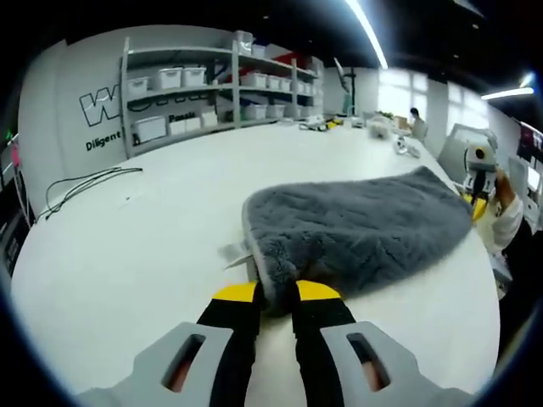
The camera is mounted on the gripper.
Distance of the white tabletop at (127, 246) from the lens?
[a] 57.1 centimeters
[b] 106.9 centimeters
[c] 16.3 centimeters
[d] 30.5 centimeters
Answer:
c
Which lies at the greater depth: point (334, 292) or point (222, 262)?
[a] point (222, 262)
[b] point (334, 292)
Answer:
a
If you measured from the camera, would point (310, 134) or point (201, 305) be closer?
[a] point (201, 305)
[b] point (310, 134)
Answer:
a
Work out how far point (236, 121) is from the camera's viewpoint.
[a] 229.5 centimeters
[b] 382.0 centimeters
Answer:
a
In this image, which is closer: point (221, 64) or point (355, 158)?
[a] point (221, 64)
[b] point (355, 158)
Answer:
b
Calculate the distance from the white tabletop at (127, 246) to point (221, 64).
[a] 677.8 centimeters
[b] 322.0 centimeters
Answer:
b
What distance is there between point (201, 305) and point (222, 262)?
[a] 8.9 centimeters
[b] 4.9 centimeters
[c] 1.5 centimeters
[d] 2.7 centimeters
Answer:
b
